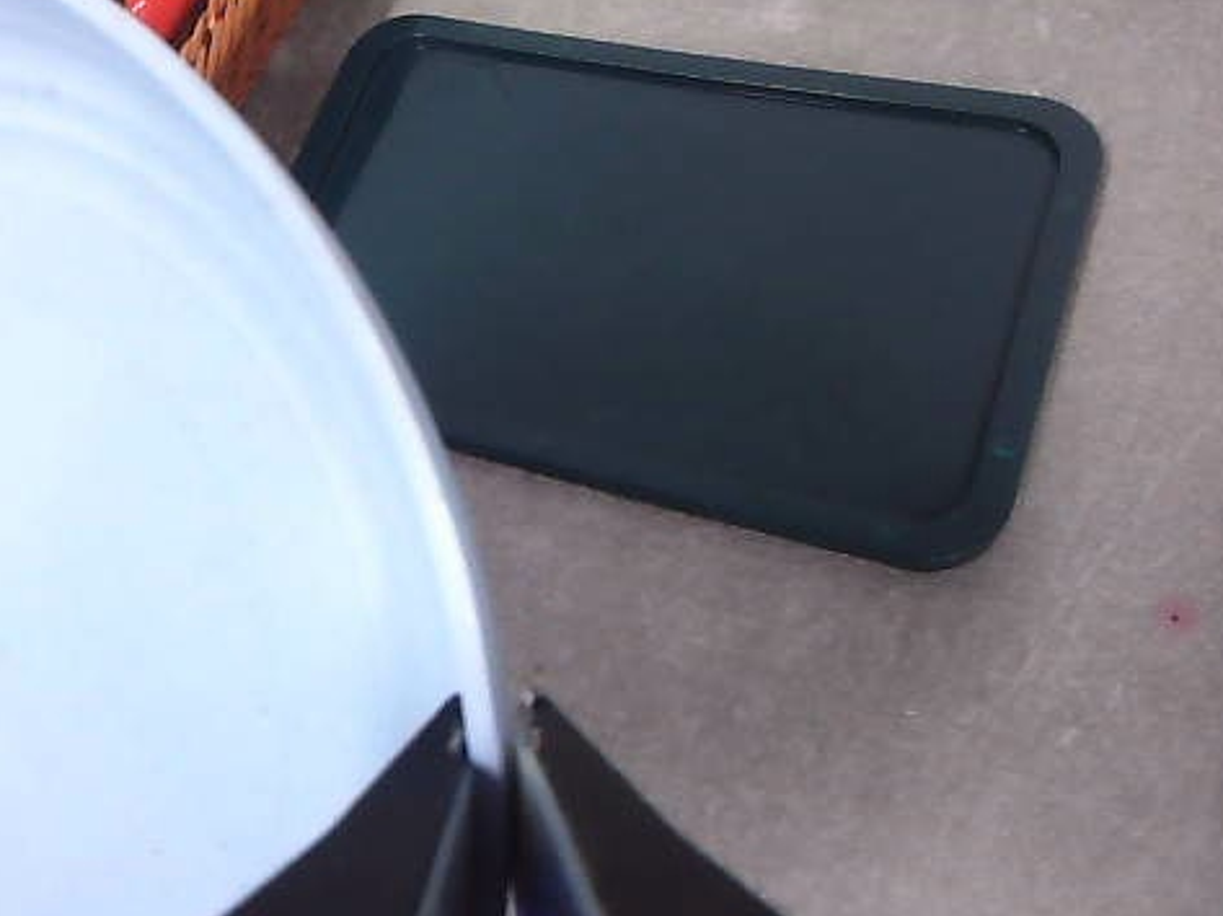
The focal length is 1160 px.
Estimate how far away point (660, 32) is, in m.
0.431
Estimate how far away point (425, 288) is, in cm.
40.9
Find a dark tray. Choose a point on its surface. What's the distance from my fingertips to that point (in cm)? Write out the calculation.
Where the fingertips would meet: at (505, 780), depth ≈ 12.3 cm
Dark tray: at (753, 296), depth ≈ 37.8 cm
Ahead = object depth - fingertip depth = 37.8 - 12.3 = 25.5 cm
Right of the fingertips ≈ 8.2 cm
Down from the fingertips ≈ -9.6 cm
Straight-line distance = √(ahead² + right² + down²) = √(25.5² + 8.2² + (-9.6)²) = 28.5 cm
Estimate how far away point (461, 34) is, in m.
0.446
